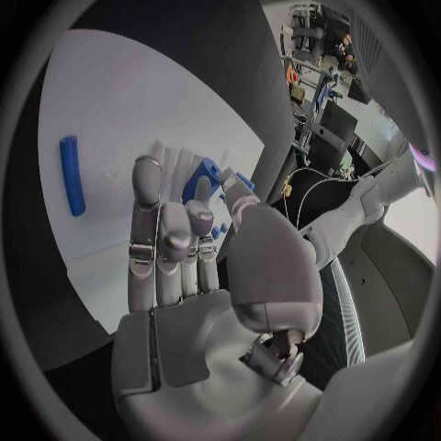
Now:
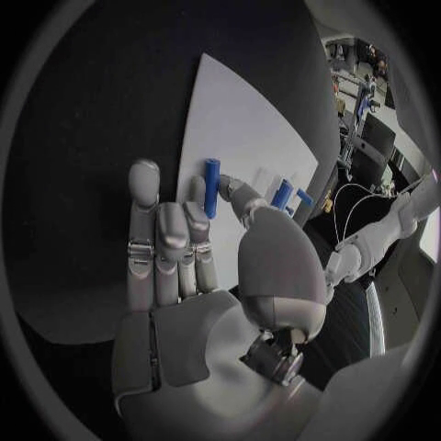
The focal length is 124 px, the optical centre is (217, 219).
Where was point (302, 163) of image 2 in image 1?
[235, 144]
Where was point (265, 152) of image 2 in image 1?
[155, 134]
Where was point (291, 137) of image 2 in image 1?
[205, 109]
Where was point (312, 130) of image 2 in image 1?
[249, 102]
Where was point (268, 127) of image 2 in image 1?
[152, 99]
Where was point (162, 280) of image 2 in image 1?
moved
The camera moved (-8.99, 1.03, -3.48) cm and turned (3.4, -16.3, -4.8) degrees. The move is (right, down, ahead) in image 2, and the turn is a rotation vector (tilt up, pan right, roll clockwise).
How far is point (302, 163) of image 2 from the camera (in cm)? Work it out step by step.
Match in image 1: (235, 144)
Lens distortion: too large to triangulate
Depth by eye ≈ 22.1 cm
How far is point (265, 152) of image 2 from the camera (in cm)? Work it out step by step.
Match in image 1: (155, 134)
Lens distortion: too large to triangulate
Depth by eye ≈ 15.2 cm
